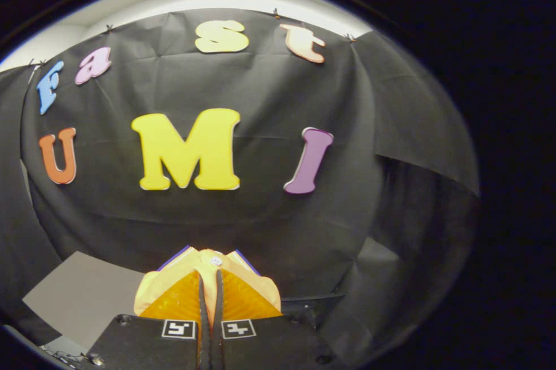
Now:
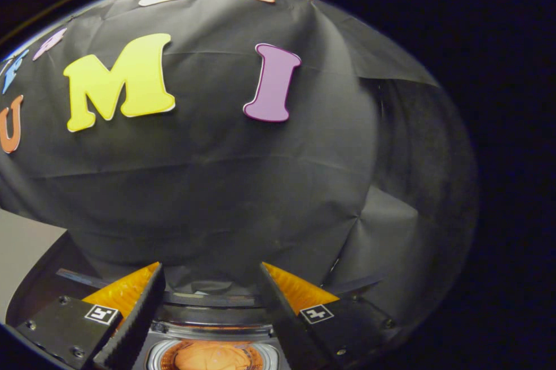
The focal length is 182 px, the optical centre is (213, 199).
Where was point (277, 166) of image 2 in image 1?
[301, 224]
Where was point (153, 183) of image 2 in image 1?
[210, 234]
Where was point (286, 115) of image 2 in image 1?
[313, 188]
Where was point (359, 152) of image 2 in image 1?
[361, 215]
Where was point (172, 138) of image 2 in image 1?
[231, 205]
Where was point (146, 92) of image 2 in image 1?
[218, 172]
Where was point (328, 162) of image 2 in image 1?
[337, 222]
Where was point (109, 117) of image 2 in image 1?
[183, 186]
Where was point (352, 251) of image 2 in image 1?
[348, 282]
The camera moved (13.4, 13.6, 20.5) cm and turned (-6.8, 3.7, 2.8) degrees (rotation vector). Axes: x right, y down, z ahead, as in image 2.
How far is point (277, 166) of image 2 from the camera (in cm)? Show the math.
In image 1: (301, 224)
Lens distortion: too large to triangulate
Estimated depth ~ 52.6 cm
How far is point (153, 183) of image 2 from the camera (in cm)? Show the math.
In image 1: (210, 234)
Lens distortion: too large to triangulate
Estimated depth ~ 55.4 cm
